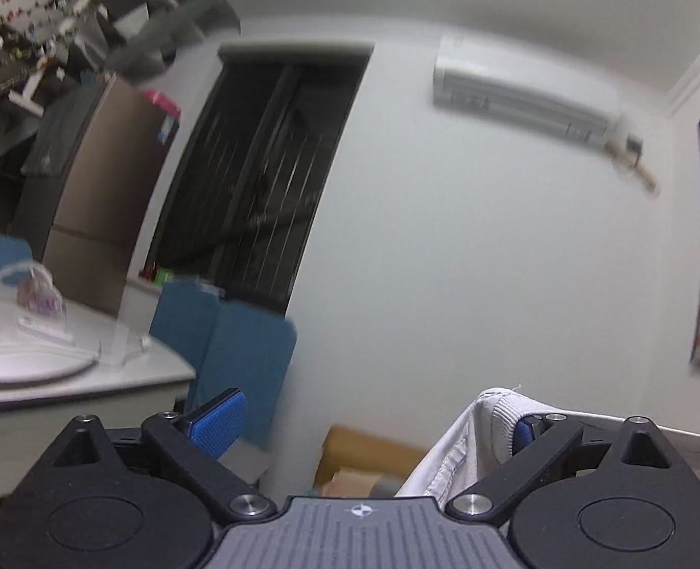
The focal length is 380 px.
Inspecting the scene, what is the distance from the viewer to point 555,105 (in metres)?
1.246

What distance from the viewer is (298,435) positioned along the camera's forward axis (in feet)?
4.840

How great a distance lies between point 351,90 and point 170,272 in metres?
1.282

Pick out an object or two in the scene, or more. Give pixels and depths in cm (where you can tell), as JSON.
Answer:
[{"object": "white table", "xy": [54, 386], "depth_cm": 47.8}, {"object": "dark doorway", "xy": [267, 165], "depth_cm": 182.2}, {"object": "garment", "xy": [466, 436]}]

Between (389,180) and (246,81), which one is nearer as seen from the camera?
(389,180)

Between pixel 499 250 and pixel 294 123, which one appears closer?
pixel 499 250

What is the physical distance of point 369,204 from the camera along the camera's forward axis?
1.541 meters

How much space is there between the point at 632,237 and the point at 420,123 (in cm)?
103.9

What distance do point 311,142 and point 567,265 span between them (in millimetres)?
1292

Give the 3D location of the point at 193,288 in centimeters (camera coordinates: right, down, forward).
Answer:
(-68.3, 1.1, 156.8)

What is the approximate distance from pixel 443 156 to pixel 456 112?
0.237 m

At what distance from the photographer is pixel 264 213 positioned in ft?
5.803

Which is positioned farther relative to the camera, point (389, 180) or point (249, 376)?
point (389, 180)

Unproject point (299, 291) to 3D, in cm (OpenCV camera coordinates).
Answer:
(-20.8, 2.7, 157.0)

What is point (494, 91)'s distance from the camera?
133.4 cm

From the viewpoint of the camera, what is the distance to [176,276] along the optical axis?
5.625 feet

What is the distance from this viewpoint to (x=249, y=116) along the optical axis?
1861 mm

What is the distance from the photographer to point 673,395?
36.82 inches
